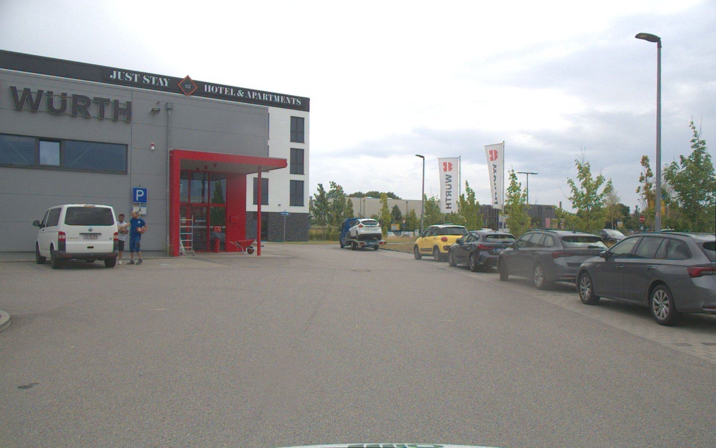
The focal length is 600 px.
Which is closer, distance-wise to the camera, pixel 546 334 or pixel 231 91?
pixel 546 334

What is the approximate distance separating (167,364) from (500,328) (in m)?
4.90

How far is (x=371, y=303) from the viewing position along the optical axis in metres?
12.0

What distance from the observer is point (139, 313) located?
10.3 m

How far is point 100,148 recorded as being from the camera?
2454cm

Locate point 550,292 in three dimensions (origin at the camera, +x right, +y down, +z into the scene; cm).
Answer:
(451, 165, 1455)

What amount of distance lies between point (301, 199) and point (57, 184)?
1604 inches

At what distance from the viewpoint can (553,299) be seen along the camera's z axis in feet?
43.2

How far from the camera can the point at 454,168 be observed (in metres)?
44.5

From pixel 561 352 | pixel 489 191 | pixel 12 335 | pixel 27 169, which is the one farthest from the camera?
pixel 489 191

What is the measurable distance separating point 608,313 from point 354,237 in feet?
117

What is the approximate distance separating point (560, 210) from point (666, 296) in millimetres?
17857

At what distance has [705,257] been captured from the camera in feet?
30.3

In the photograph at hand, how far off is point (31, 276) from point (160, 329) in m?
10.1

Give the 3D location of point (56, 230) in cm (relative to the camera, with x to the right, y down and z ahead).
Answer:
(-963, 31, 1886)

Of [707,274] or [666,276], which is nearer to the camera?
[707,274]

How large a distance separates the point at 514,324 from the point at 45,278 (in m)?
12.8

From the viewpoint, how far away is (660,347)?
25.8 feet

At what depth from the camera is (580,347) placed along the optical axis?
7.78m

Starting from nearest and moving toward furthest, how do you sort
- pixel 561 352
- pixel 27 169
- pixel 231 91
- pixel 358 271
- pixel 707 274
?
pixel 561 352
pixel 707 274
pixel 358 271
pixel 27 169
pixel 231 91

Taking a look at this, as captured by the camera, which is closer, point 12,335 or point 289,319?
point 12,335

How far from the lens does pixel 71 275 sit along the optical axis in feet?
55.6

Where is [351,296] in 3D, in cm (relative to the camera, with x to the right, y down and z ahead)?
(-26, 158, 1307)
